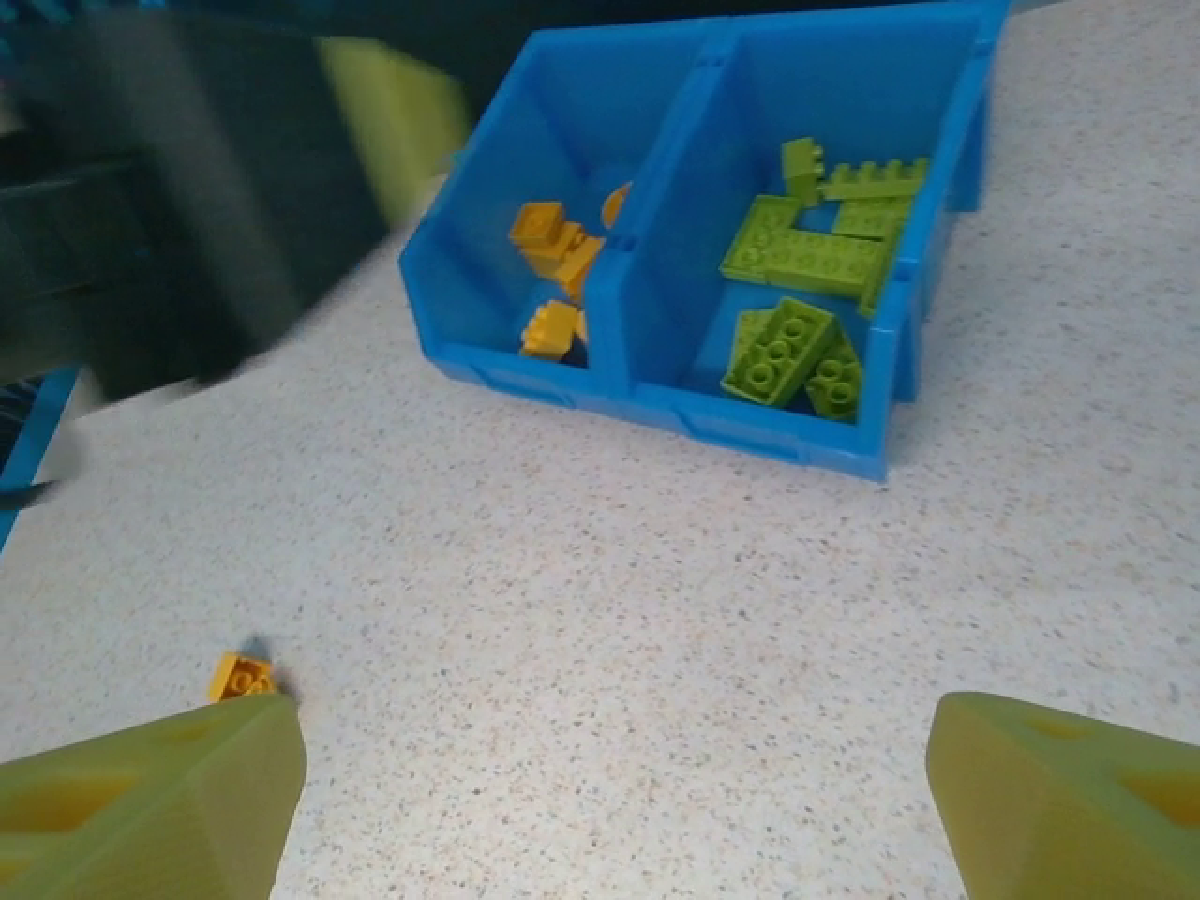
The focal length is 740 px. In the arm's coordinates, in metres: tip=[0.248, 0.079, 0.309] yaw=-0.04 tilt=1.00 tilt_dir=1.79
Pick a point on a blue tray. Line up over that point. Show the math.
Blue tray: at (788, 428)
Where the gripper would land: (851, 813)
Gap right in the picture ~ 0.001 m
Gap up in the picture ~ 0.176 m
Picture right, in the arm's axes = (cos(yaw), sin(yaw)) = (cos(-0.04), sin(-0.04)) = (0.999, -0.040)
Picture up, in the arm's axes = (-sin(yaw), cos(yaw)) = (0.040, 0.999)
Move = gap right * picture right + gap up * picture up = 0.001 * (0.999, -0.040) + 0.176 * (0.040, 0.999) = (0.008, 0.176) m
Goal = tip + move = (0.248, 0.079) + (0.008, 0.176) = (0.256, 0.255) m
Length of the move = sqrt(0.008**2 + 0.176**2) = 0.176 m
Lined up to begin with (within 0.02 m)? 0.176 >= 0.02, so no
